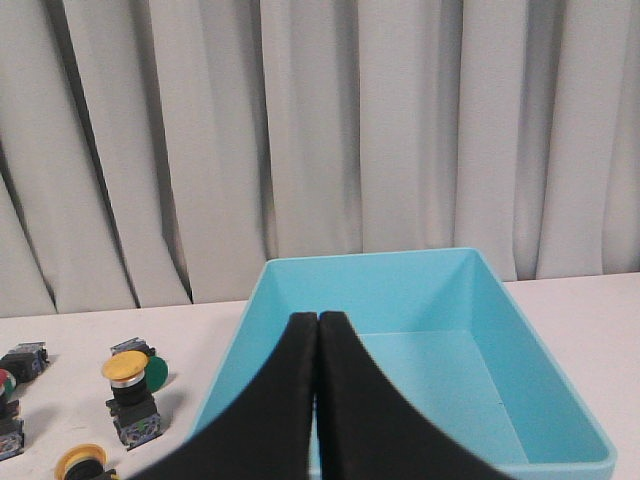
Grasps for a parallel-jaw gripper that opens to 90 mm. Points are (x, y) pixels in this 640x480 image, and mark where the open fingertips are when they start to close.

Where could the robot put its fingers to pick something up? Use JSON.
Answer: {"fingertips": [[95, 404], [165, 380]]}

